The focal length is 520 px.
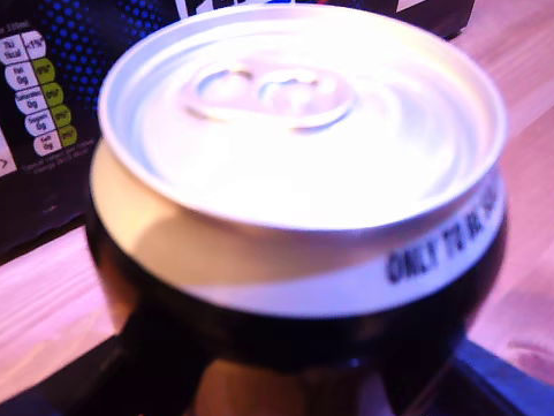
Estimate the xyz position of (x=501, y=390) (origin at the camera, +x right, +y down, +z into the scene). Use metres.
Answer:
(0.039, 0.031, 0.091)

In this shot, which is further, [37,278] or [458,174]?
[37,278]

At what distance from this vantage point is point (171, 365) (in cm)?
7.4

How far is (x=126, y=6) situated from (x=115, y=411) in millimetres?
129

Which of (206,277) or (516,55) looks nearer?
(206,277)

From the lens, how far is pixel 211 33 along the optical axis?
3.23 inches

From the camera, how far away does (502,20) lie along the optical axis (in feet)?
1.176

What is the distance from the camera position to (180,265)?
6.0 cm

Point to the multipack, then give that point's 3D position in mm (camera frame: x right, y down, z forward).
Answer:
(0, 73), at (-82, -40, 154)

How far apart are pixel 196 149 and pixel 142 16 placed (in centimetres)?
13.4

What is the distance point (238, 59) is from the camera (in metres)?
0.077

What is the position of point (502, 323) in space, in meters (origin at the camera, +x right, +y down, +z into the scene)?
(0.078, 0.040, 0.182)

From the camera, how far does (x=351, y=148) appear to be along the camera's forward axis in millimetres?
64

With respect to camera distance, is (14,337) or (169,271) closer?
(169,271)

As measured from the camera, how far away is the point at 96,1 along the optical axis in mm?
165

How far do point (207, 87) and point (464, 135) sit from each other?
35 millimetres

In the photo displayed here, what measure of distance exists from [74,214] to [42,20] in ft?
0.236

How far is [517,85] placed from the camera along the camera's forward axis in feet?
0.974
